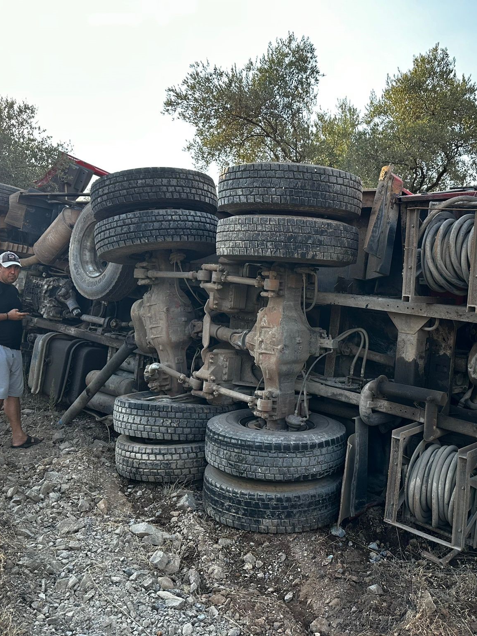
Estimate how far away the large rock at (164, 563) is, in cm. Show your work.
Edge pixels: (149, 558), (179, 566)
Real size ≈ 19.7 cm
Size in the image = sqrt((179 - 149)^2 + (566 - 558)^2) = 31 px
Focal length ≈ 550 px
Depth = focal length * real size / size in the image = 550 * 19.7 / 31 = 349.5 cm
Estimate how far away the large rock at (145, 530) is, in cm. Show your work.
Edge pixels: (129, 527), (158, 530)
Real size ≈ 20.4 cm
Size in the image = sqrt((158 - 129)^2 + (530 - 527)^2) = 29 px
Depth = focal length * real size / size in the image = 550 * 20.4 / 29 = 386.9 cm
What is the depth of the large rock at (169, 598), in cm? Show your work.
Edge pixels: (156, 592), (183, 606)
Real size ≈ 17.0 cm
Size in the image = sqrt((183 - 156)^2 + (606 - 592)^2) = 30 px
Depth = focal length * real size / size in the image = 550 * 17.0 / 30 = 311.7 cm
